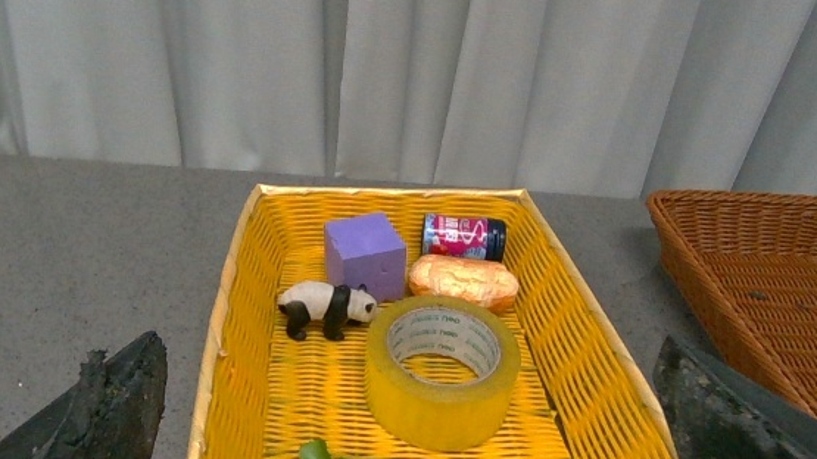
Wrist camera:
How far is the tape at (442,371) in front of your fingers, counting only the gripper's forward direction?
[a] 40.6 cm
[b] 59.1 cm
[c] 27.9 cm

c

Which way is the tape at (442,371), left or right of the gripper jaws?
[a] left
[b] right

b

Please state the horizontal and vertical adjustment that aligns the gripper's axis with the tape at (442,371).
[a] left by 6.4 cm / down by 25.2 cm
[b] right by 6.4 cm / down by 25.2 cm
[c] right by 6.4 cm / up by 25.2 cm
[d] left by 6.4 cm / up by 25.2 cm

b

